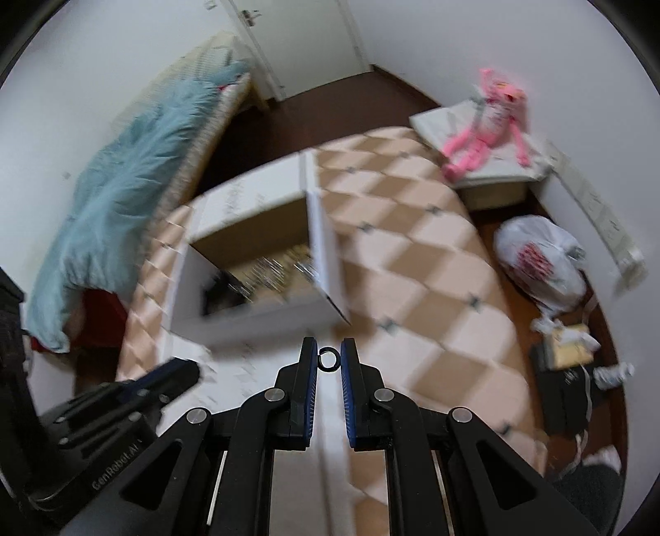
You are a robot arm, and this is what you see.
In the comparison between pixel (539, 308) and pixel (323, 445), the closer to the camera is pixel (323, 445).
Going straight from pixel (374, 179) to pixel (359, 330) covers 20.9 cm.
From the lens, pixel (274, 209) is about 26.1 cm away.
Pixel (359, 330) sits 23.4 cm from the camera.
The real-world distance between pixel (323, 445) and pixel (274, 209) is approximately 23.9 cm.
